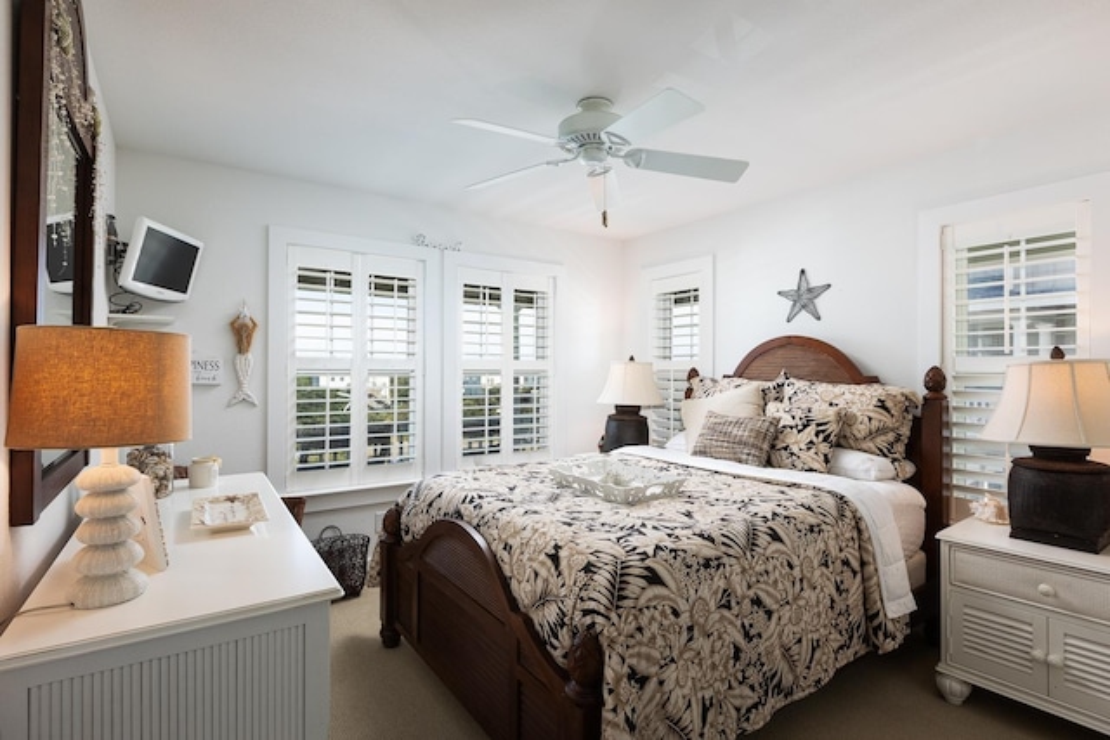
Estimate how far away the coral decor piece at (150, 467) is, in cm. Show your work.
Endpoints: (157, 445), (157, 499)
Actual size ≈ 21.8 cm
Apparent size = 499 - 445 = 54 px
Focal length ≈ 570 px
Distance = focal length · actual size / apparent size = 570 · 21.8 / 54 = 230.1 cm
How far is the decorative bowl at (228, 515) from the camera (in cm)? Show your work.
Endpoints: (192, 516), (265, 509)
Actual size ≈ 25.9 cm
Apparent size = √((265 - 192)² + (516 - 509)²) = 73 px
Distance = focal length · actual size / apparent size = 570 · 25.9 / 73 = 202.2 cm
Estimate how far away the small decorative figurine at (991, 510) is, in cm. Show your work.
Endpoints: (969, 504), (1008, 516)
Actual size ≈ 17.8 cm
Apparent size = √((1008 - 969)² + (516 - 504)²) = 41 px
Distance = focal length · actual size / apparent size = 570 · 17.8 / 41 = 247.5 cm
